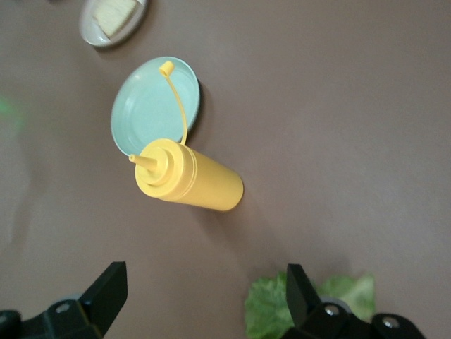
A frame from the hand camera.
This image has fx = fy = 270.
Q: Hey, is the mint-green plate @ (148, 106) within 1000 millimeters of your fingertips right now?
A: Yes
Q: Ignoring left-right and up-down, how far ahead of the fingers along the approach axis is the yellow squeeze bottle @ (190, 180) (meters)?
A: The yellow squeeze bottle @ (190, 180): 0.118 meters.
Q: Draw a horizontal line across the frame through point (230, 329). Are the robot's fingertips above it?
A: Yes.
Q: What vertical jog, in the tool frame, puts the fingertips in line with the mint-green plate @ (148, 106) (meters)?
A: The up/down offset of the mint-green plate @ (148, 106) from the tool axis, in the gripper's own frame, is 0.140 meters up.
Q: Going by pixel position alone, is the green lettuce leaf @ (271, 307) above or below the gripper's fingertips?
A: In the camera image, the green lettuce leaf @ (271, 307) is below the gripper's fingertips.
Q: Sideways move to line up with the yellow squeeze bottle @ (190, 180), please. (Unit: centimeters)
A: 2.5 centimeters to the left or so.
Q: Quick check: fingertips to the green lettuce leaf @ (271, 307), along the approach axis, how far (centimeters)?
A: Close to 16.1 centimeters.
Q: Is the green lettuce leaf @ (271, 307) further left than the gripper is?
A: No
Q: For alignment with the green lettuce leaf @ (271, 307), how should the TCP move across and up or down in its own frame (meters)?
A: Move the gripper 0.068 meters to the right and 0.131 meters down.
